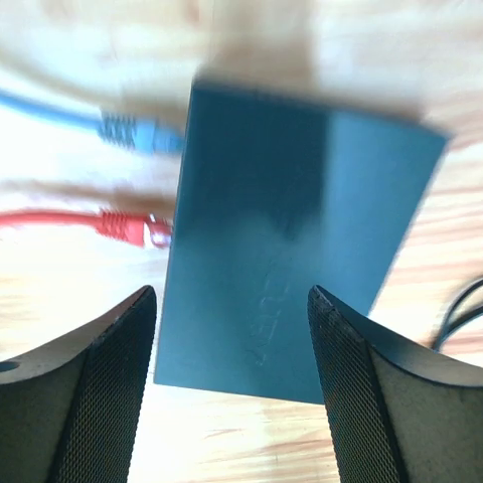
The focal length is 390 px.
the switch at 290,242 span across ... 9.7 cm
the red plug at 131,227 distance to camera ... 17.4 cm
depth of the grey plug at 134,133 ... 15.2 cm
